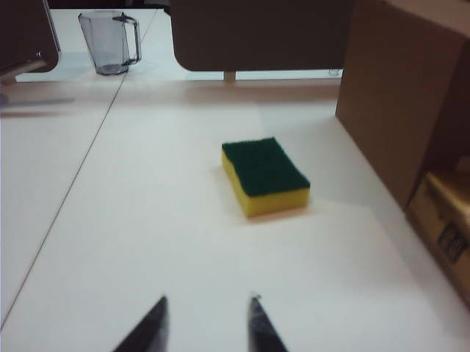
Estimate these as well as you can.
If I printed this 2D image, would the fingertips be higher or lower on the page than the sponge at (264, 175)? The fingertips are lower in the 2D image.
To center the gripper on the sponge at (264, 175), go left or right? Right, no doubt.
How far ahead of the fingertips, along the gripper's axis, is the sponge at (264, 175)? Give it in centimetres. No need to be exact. 24 centimetres forward.
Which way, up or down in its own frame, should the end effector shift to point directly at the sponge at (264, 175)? The gripper should go down.
